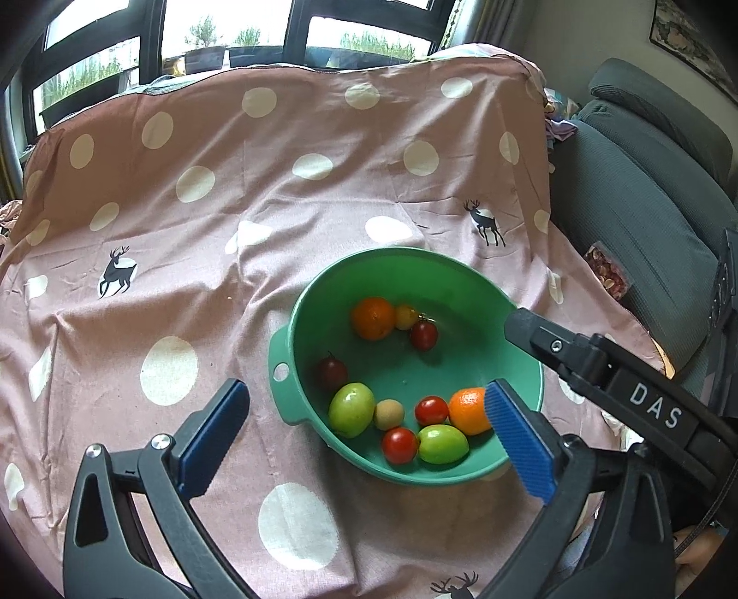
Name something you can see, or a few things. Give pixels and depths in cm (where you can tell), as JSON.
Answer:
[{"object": "grey sofa", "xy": [646, 184]}, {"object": "pink cloth", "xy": [231, 230], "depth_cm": 34.2}, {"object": "green bowl", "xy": [418, 267], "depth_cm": 27.5}, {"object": "small tan fruit", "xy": [389, 414], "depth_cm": 21.5}]

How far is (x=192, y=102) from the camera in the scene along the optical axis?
0.342m

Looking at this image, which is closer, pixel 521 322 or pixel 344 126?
pixel 521 322

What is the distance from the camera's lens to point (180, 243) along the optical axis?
0.311 m

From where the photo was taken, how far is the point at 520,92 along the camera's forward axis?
416mm

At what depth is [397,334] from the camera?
0.289 metres

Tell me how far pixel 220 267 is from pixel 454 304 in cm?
25.4

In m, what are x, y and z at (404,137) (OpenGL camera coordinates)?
(0.065, 0.310, -0.467)

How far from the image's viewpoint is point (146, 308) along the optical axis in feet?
0.732

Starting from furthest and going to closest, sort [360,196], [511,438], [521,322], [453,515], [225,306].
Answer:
[360,196], [225,306], [453,515], [521,322], [511,438]

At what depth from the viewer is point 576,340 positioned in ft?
0.294

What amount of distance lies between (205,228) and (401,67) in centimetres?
51.0

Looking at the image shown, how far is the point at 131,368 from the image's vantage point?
20.4 centimetres

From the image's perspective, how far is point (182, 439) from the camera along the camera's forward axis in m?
0.062

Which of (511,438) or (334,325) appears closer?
(511,438)

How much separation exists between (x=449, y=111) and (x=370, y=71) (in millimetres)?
190

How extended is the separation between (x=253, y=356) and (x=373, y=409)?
109mm

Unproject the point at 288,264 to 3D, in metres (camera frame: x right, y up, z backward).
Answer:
(-0.092, 0.042, -0.306)
